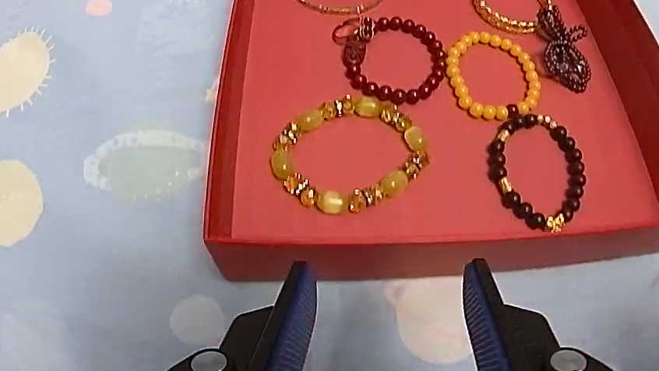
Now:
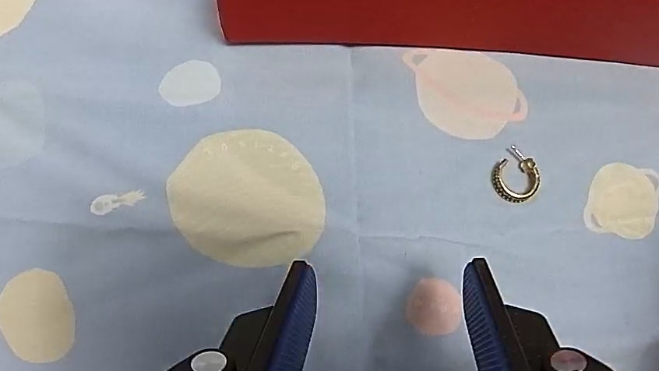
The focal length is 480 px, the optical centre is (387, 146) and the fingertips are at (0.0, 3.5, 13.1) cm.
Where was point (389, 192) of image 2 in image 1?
out of view
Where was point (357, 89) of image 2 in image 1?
[345, 326]
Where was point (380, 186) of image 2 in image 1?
out of view
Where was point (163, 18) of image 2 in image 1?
[165, 247]
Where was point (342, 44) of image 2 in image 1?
[331, 279]
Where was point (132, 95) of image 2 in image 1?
[146, 329]
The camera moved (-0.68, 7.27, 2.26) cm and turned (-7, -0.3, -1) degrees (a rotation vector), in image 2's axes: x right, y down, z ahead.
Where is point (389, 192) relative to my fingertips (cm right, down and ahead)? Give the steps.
Match in image 1: out of view, so can't triangulate
Depth by eye ≈ 16.4 cm
Right of the camera = (x − centre x) × depth ÷ focal length = (389 − 387) × 16.4 ÷ 480 = 0.1 cm
Down from the camera = (y − centre y) × depth ÷ focal length = (192 − 146) × 16.4 ÷ 480 = 1.6 cm
Offset = (right, down, depth) − fingertips = (0.1, 1.6, 16.4) − (0.0, 3.5, 13.1) = (0.1, -1.9, 3.3) cm
Between the fingers? no
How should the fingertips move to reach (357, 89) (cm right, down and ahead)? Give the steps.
Match in image 1: (345, 326)
Lens distortion: small
Without the rotation = (345, 326) rotated by (7, 0.3, 1) degrees = (347, 261)
Shift in y = 261 − 89 = 172 px
Pixels from centre = 261 − 146 = 115 px
Depth = (focal length × move down − pixels from centre × move ahead) ÷ shift = (480 × 7.27 − 115 × 2.26) ÷ 172 = (3489.6 − 259.9) ÷ 172 = 3229.7 ÷ 172 = 18.8 cm
Right of the camera = (x − centre x) × depth ÷ focal length = (357 − 387) × 18.8 ÷ 480 = -1.2 cm
Down from the camera = (y − centre y) × depth ÷ focal length = (89 − 146) × 18.8 ÷ 480 = -2.2 cm
Offset = (right, down, depth) − fingertips = (-1.2, -2.2, 18.8) − (0.0, 3.5, 13.1) = (-1.2, -5.7, 5.7) cm
Between the fingers? no
